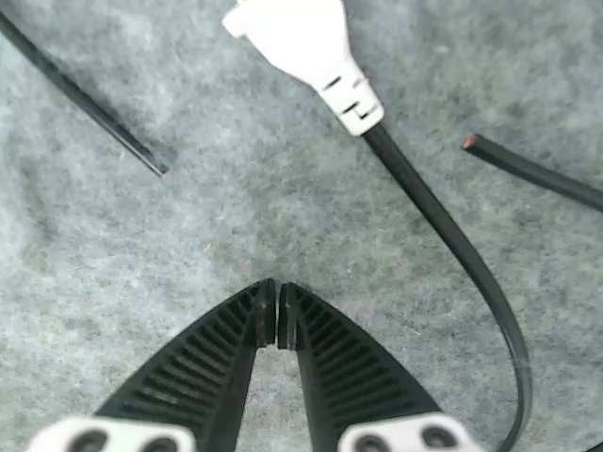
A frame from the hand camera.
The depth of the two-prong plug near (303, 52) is 90 mm.
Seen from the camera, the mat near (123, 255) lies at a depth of 118 mm.
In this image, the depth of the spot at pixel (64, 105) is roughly 103 mm.
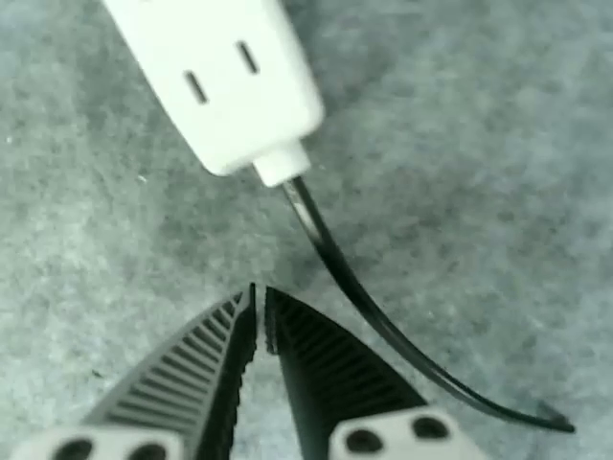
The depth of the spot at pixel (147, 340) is 133 mm.
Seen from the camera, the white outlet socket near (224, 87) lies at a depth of 87 mm.
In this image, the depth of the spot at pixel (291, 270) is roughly 123 mm.
